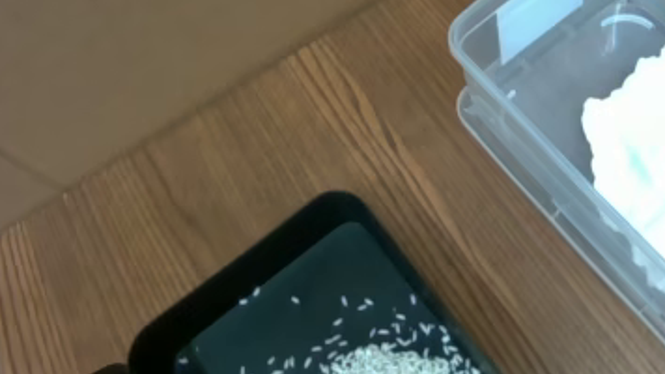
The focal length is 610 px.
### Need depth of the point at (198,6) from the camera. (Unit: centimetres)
approx. 44.3 centimetres

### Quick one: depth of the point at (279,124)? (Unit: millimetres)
approx. 498 millimetres

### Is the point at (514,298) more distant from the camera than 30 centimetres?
yes

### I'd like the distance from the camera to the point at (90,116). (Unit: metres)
approx. 0.479 metres

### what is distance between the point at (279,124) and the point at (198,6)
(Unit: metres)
approx. 0.106 metres

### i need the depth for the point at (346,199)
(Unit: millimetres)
approx. 440 millimetres

